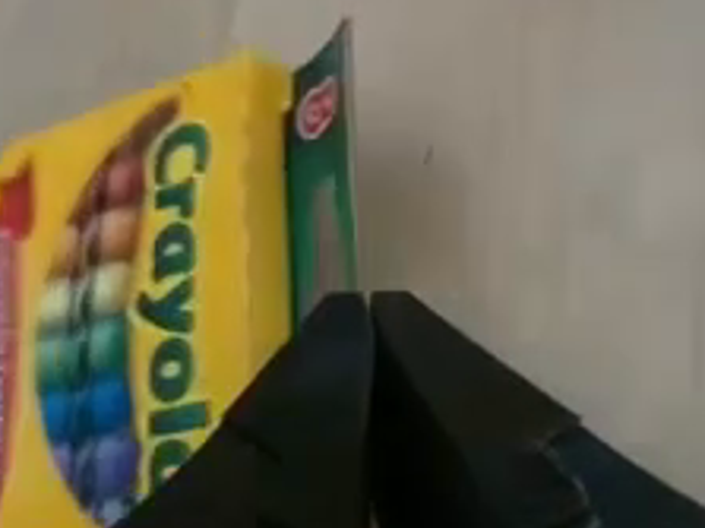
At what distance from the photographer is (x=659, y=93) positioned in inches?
5.55

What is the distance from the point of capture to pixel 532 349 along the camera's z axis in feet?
0.449

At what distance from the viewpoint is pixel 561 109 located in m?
0.145

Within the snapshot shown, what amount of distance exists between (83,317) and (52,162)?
1.03 inches

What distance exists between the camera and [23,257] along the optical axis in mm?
145

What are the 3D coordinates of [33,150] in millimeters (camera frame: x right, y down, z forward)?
(-49, -17, 152)

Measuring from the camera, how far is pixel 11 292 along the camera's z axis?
0.145 metres

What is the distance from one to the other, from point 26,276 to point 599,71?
0.086 m

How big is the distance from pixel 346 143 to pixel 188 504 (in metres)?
0.073

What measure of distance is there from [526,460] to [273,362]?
2.5 cm

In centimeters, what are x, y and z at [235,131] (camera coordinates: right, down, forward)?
(-1.6, -1.7, 13.2)

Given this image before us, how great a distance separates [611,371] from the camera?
13.3cm

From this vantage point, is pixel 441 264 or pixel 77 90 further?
pixel 77 90

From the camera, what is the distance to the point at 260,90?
0.442ft

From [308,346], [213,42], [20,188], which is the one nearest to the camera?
[308,346]

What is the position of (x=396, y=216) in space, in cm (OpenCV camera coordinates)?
(0.6, -0.7, 14.9)

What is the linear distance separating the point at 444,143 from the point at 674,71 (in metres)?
0.033

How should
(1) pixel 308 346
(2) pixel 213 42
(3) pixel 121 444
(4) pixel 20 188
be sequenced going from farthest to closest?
(2) pixel 213 42 > (4) pixel 20 188 > (3) pixel 121 444 > (1) pixel 308 346

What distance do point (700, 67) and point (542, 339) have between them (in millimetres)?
43

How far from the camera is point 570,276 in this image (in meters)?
0.138

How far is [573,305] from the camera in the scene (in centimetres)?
13.7

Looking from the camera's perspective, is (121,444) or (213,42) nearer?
(121,444)

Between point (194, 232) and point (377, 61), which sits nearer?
point (194, 232)
